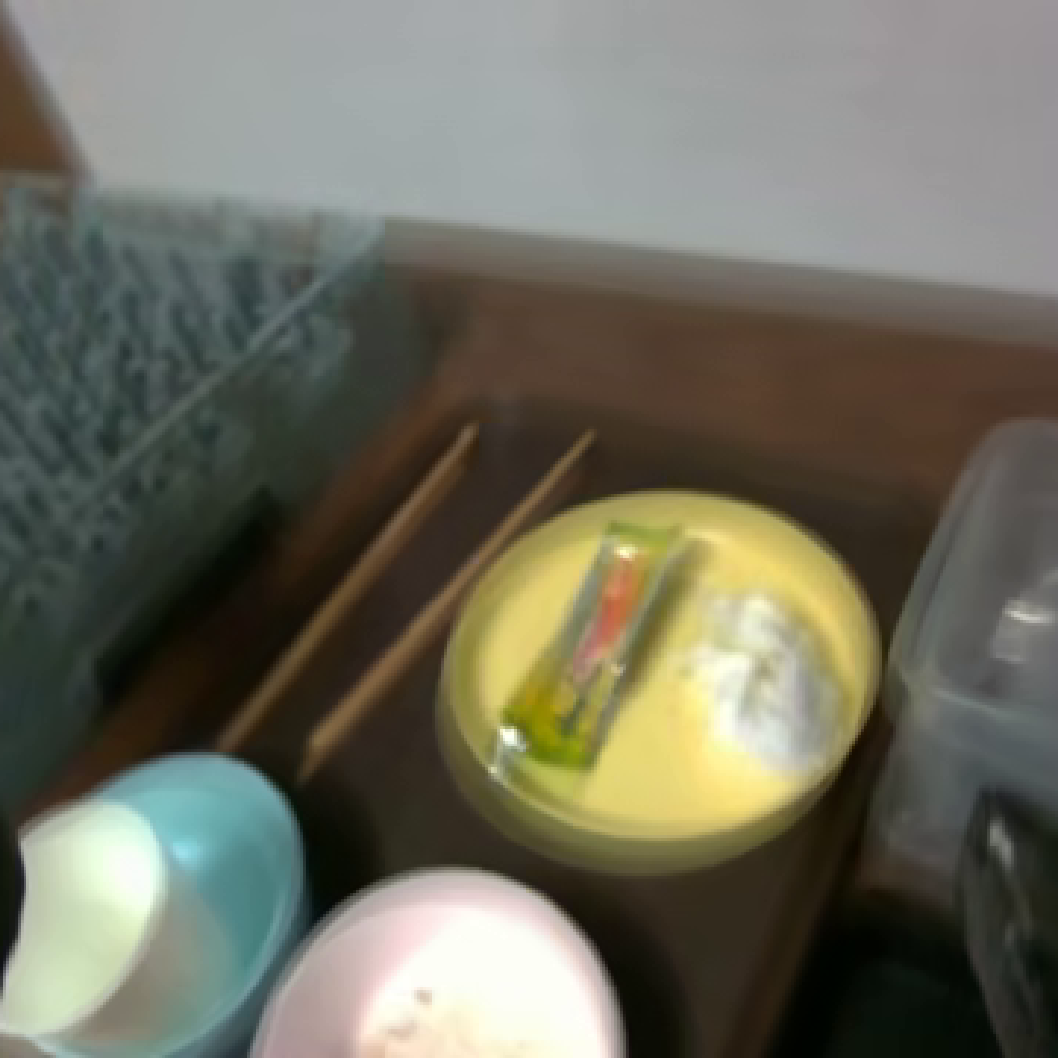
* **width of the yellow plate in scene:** 185 millimetres.
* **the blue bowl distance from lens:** 395 millimetres.
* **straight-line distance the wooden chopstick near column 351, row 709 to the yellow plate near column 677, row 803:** 161 millimetres.
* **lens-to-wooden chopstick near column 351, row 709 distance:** 461 millimetres.
